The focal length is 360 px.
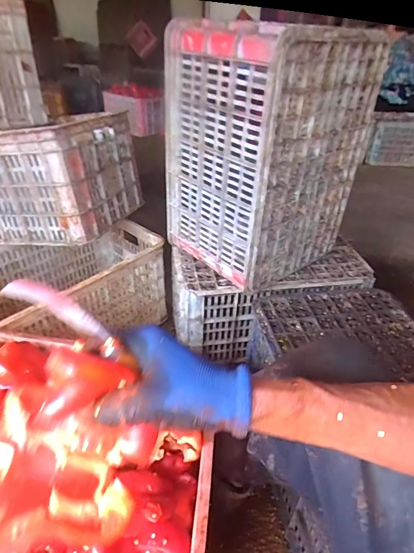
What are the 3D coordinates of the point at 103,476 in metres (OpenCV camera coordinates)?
(-0.087, 0.170, 0.308)

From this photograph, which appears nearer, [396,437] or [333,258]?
[396,437]

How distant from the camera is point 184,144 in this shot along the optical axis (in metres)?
0.81

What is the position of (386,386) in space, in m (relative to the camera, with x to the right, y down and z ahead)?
(0.159, 0.097, 0.322)

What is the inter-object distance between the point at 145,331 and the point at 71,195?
0.65 metres

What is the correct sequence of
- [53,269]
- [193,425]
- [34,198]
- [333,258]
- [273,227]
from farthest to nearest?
[53,269]
[333,258]
[34,198]
[273,227]
[193,425]

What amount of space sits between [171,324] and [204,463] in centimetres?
72.7

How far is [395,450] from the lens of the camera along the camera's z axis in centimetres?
30.1

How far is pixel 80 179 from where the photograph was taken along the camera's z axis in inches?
33.70

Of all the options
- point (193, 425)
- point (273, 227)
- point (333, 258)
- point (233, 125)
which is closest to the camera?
point (193, 425)

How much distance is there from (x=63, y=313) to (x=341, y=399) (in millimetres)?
234

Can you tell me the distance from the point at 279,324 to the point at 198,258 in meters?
0.29

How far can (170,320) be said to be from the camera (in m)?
1.21

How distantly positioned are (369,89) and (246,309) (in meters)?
0.56

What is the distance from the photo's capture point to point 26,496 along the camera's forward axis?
0.30 meters

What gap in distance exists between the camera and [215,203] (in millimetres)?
802

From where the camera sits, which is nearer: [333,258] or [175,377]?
[175,377]

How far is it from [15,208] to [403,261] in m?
1.52

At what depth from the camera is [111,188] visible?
1004 millimetres

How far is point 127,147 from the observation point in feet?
3.54

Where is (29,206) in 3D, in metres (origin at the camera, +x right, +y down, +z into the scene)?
(-0.442, -0.175, 0.905)

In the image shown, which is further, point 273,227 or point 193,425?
point 273,227

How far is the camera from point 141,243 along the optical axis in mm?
1134
